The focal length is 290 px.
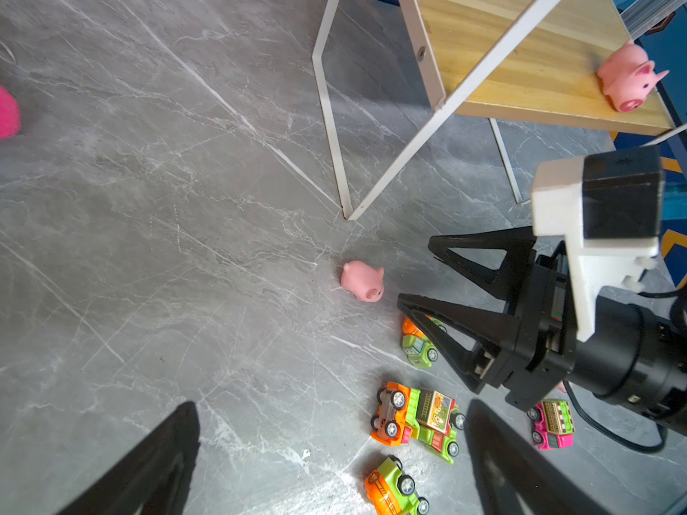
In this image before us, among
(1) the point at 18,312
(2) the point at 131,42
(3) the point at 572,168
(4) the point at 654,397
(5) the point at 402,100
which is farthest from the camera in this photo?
(5) the point at 402,100

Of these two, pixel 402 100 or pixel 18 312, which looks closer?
pixel 18 312

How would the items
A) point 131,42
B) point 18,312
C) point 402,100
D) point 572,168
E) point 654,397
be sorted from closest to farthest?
1. point 572,168
2. point 654,397
3. point 18,312
4. point 131,42
5. point 402,100

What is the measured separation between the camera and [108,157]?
23.8cm

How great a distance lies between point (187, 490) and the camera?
0.085 m

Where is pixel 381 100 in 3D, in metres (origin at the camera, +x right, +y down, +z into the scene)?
(0.049, -0.194, 0.380)

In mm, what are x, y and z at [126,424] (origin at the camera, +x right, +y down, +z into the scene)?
(-154, 111, 202)

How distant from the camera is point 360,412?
267mm

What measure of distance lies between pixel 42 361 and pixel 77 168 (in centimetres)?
14.0

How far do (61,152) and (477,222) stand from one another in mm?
440

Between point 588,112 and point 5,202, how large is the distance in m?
0.448

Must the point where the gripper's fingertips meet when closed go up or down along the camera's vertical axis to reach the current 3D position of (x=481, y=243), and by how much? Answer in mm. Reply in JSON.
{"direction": "up", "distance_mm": 60}

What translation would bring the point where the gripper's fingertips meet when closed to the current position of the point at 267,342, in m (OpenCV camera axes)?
(-0.064, 0.020, 0.156)

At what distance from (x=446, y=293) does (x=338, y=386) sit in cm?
16.2

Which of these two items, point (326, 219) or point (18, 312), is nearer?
point (18, 312)

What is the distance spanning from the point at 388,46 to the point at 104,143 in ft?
1.230

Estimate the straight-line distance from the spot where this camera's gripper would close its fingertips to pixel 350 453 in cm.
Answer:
19.5

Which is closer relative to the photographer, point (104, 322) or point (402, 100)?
point (104, 322)

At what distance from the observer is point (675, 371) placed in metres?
0.166

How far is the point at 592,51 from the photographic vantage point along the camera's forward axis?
26.4 cm

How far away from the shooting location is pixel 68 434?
0.619 ft

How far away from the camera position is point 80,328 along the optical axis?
204 mm

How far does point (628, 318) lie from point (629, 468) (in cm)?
34.9

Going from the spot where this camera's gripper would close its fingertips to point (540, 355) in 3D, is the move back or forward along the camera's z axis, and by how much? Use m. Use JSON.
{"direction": "forward", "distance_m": 0.073}

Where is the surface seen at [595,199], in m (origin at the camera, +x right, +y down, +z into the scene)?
(0.113, -0.024, 0.133)

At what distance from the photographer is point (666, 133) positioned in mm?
287

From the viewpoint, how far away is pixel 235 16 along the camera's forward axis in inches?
12.78
